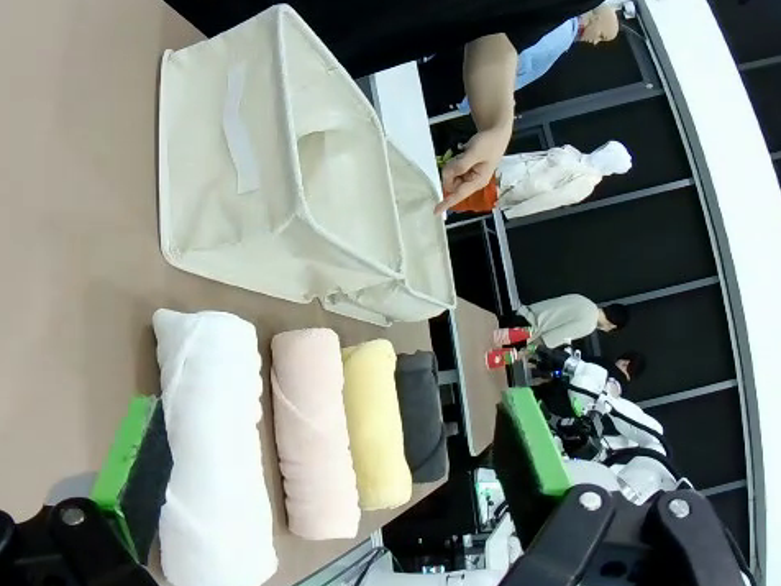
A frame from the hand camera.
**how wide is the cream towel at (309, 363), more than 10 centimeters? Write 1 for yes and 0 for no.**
0

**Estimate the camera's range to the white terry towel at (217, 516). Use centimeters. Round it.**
37

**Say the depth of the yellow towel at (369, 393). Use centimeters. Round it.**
71

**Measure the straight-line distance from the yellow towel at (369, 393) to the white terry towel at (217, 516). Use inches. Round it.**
14

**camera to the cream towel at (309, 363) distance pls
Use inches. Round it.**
23

